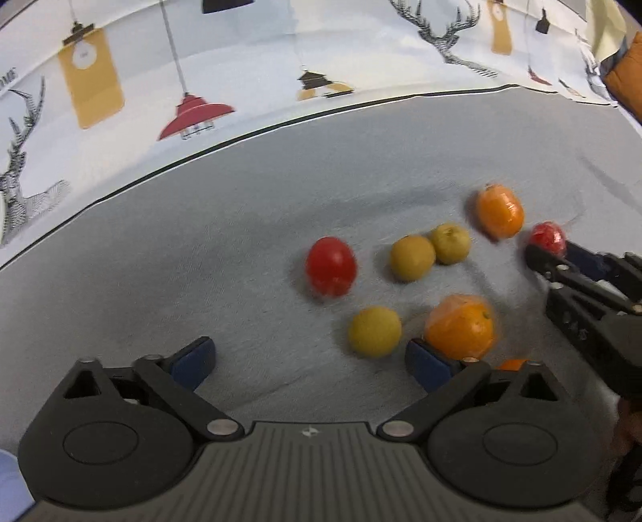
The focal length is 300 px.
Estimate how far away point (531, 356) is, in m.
0.136
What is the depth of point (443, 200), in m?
0.195
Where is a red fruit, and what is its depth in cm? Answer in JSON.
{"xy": [331, 263], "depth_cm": 14.9}
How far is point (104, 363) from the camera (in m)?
0.141
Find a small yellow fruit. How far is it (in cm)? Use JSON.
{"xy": [375, 329], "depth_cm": 13.9}
